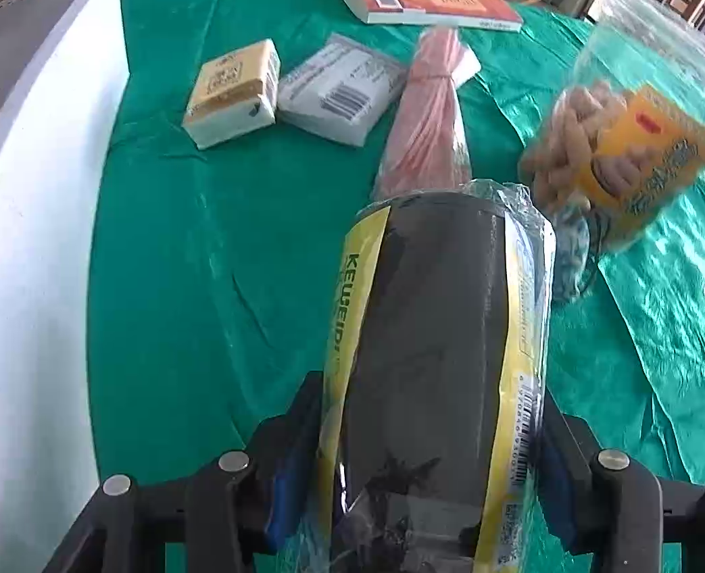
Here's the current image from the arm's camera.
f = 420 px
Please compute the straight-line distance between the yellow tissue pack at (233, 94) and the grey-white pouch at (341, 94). 7.6 cm
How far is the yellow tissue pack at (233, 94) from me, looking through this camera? 22.8 cm
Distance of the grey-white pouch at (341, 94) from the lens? 26.4 cm
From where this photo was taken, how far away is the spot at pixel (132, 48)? 30.8 cm
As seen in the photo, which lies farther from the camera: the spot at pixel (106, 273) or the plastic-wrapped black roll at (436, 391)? the spot at pixel (106, 273)
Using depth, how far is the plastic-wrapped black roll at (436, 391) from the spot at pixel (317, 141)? 21.8 cm
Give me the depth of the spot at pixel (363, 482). 8.2 cm
